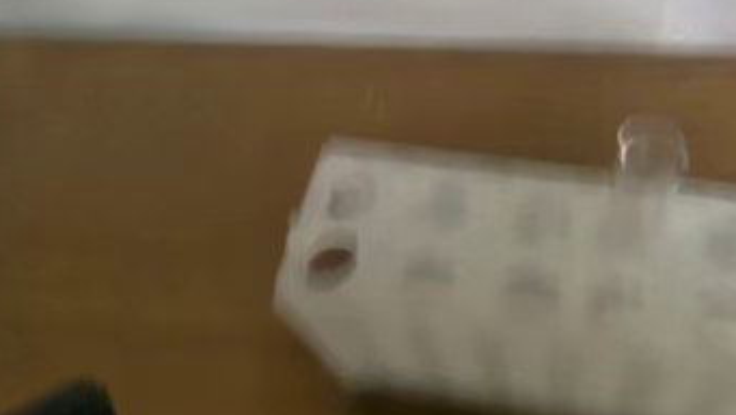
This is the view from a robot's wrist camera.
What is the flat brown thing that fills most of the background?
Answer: a tabletop or similar brown surface
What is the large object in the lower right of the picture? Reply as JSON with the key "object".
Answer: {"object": "tube rack"}
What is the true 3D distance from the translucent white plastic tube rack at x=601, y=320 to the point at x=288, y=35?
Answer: 27 cm
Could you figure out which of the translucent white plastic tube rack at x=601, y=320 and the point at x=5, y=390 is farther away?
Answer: the point at x=5, y=390
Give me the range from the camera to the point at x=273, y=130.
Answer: 37 cm
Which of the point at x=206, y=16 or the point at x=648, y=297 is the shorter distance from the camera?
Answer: the point at x=648, y=297
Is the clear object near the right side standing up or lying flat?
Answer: standing up
